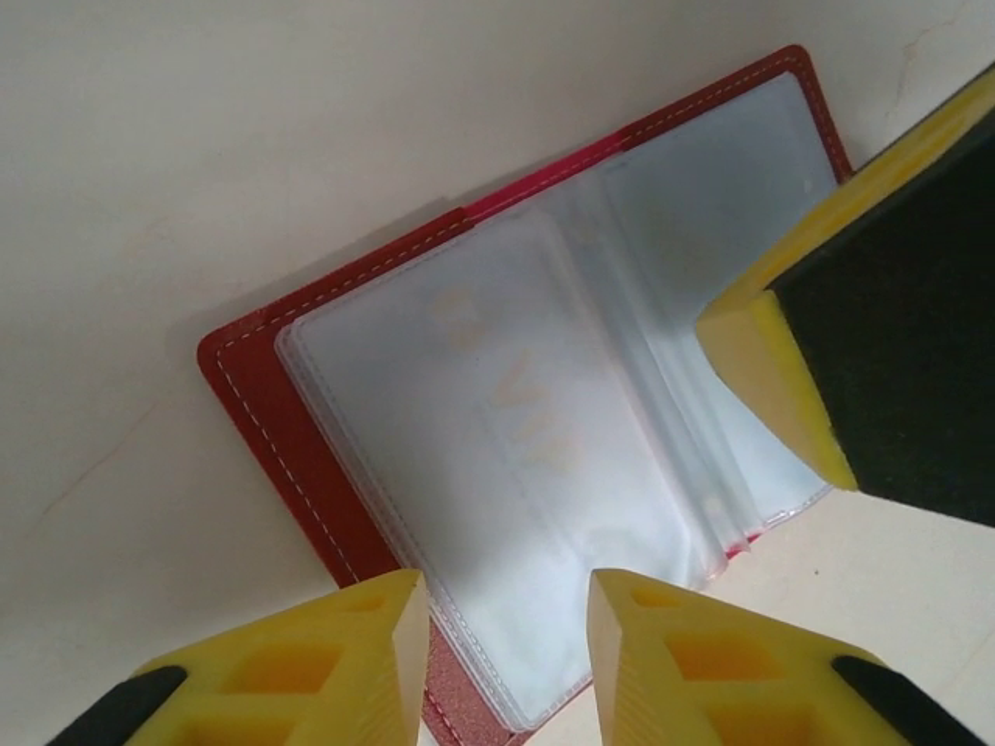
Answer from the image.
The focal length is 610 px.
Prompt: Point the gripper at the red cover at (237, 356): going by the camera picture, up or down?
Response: up

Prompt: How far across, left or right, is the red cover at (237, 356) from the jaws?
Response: 51 mm to the left

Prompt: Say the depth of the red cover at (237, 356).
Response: 114 mm

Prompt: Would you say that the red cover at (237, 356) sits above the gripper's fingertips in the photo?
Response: yes

